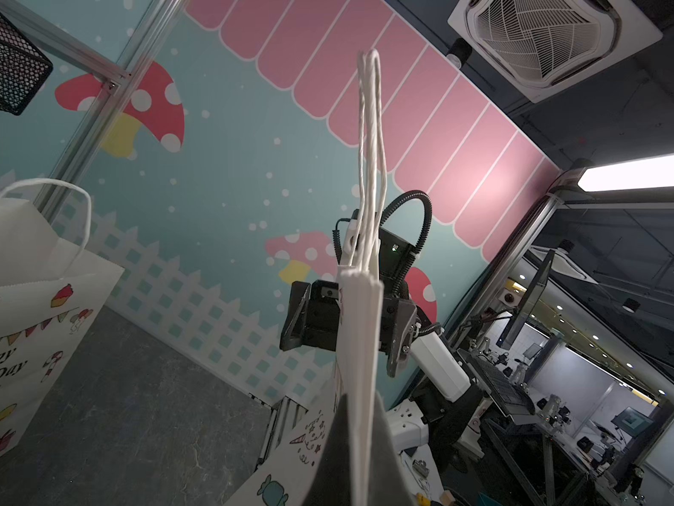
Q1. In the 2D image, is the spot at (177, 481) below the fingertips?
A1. yes

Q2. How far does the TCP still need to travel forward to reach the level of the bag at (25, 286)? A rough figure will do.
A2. 15 centimetres

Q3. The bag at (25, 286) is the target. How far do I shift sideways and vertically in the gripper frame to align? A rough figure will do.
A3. left 30 centimetres, then down 6 centimetres

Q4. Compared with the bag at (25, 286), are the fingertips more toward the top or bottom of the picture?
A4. bottom

